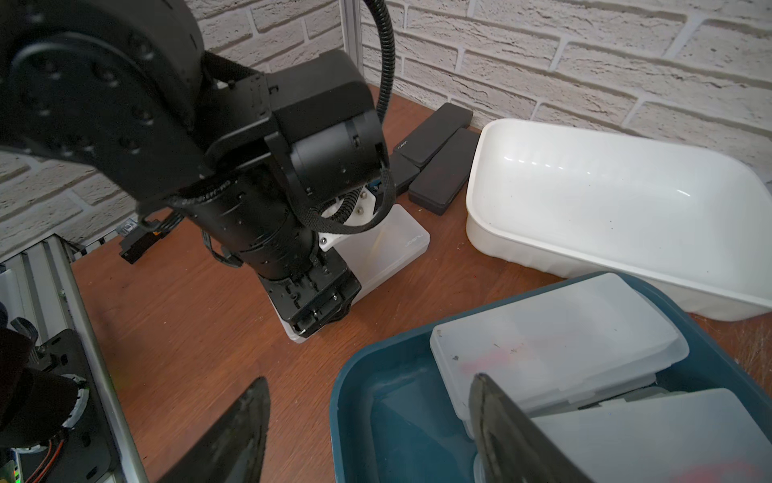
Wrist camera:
- Fingertips to the black case near 440,180: how far?
- approximately 40.5 cm
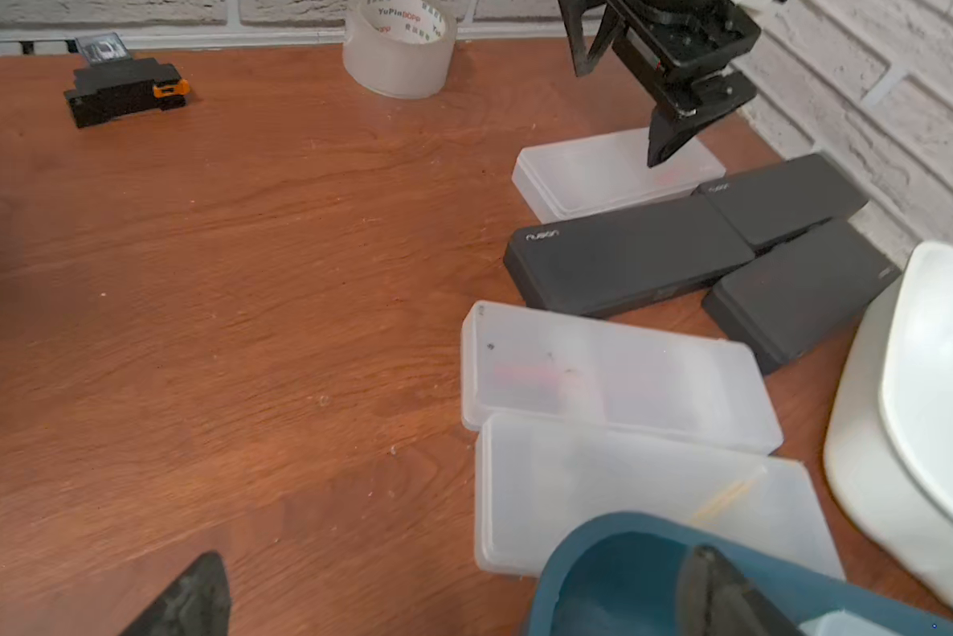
- Fingertips to the tape roll near 403,71: how far?
- approximately 42.3 cm
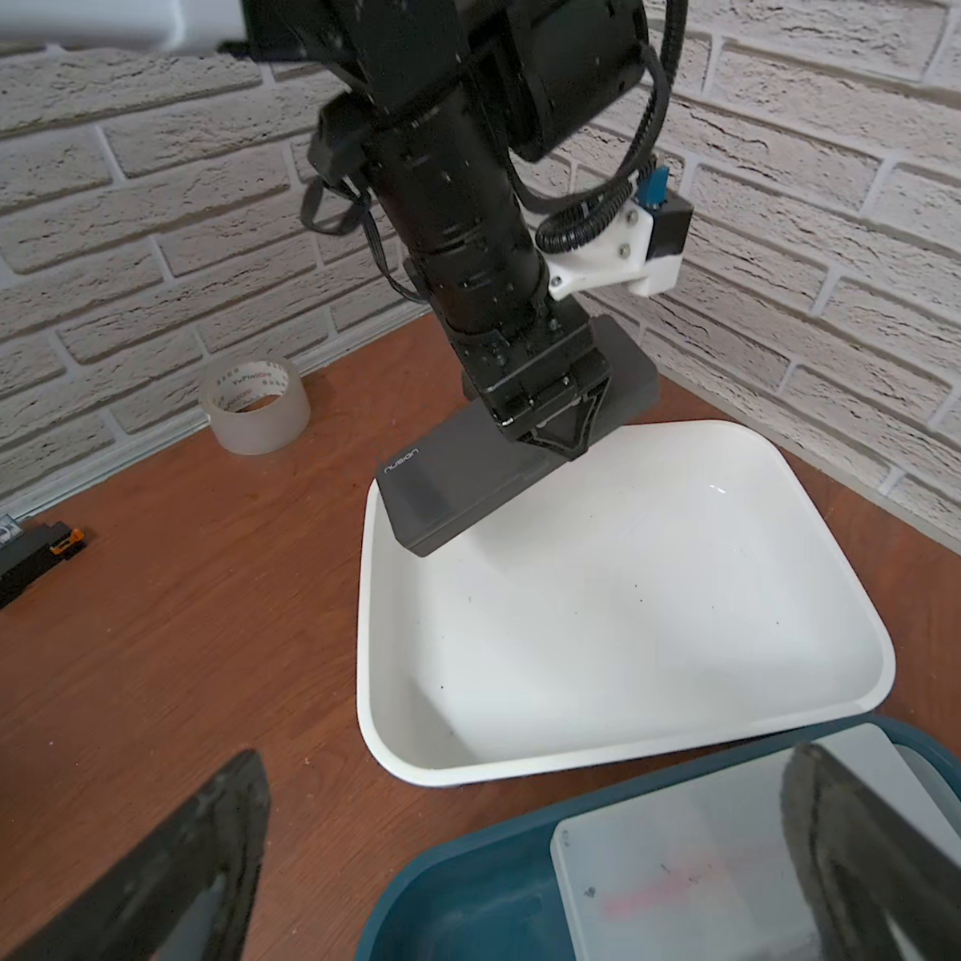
- Fingertips to the blue tray near 475,902: how far?
- approximately 29.2 cm
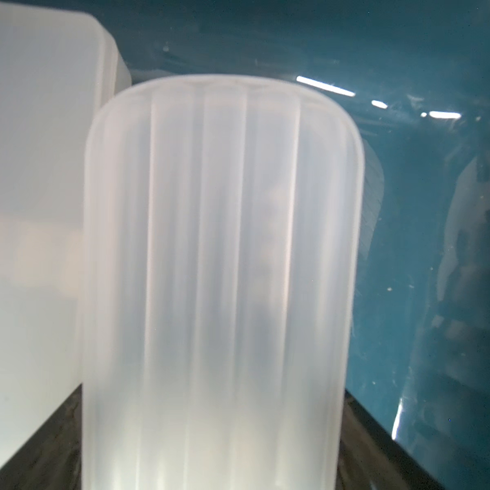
- Fingertips to the smooth frosted case near 0,77: how far?
- approximately 11.9 cm
